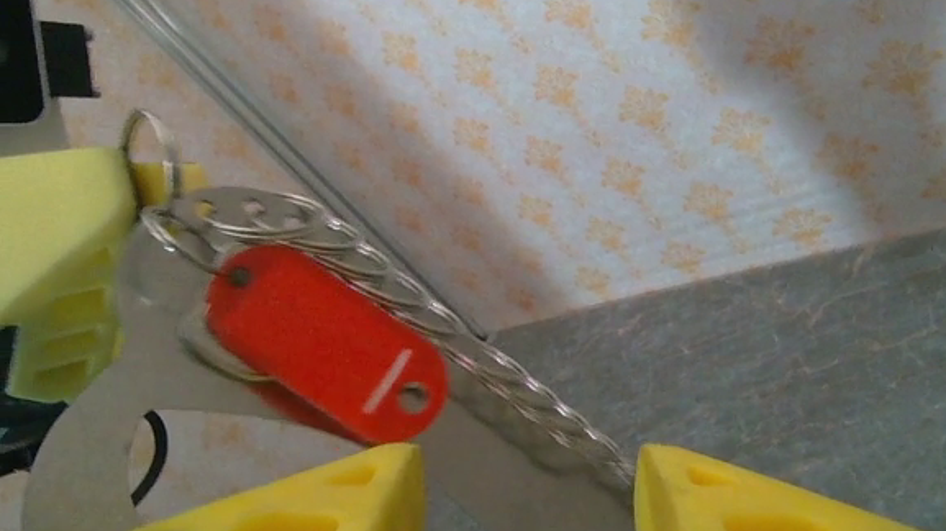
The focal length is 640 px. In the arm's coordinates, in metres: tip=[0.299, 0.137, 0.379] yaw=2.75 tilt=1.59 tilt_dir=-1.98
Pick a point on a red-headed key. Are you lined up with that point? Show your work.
Red-headed key: pixel (318, 336)
Spot straight below the gripper: below the image
Gap right in the image ≈ -0.026 m
Gap up in the image ≈ 0.026 m
Image right, in the arm's axes = (cos(yaw), sin(yaw)) = (cos(2.75), sin(2.75)) = (-0.924, 0.382)
Image up, in the arm's axes = (-sin(yaw), cos(yaw)) = (-0.382, -0.924)
Move = gap right * image right + gap up * image up = -0.026 * (-0.924, 0.382) + 0.026 * (-0.382, -0.924) = (0.014, -0.034) m
New position = tip + move = (0.299, 0.137) + (0.014, -0.034) = (0.313, 0.103) m
Length of the move = sqrt(0.014^2 + (-0.034)^2) = 0.037 m
Lined up (within 0.02 m)? 0.037 >= 0.02, so no
